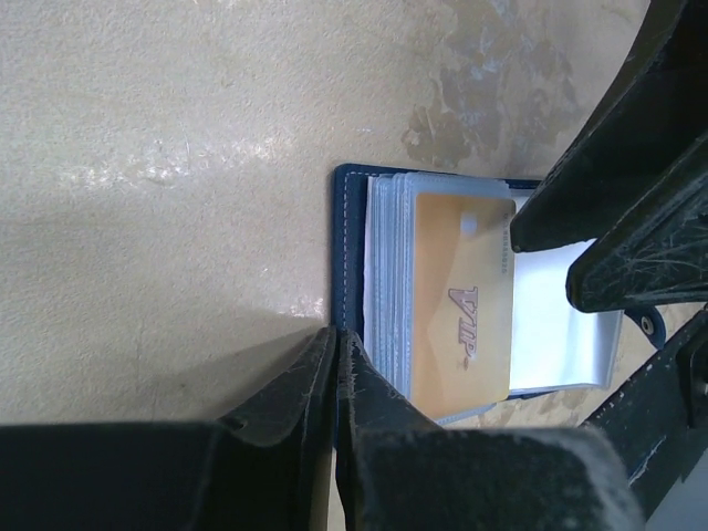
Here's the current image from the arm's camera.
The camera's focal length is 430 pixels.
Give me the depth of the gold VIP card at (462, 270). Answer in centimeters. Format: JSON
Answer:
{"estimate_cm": 16.4}
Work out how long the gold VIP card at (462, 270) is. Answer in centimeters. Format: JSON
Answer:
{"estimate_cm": 8.4}
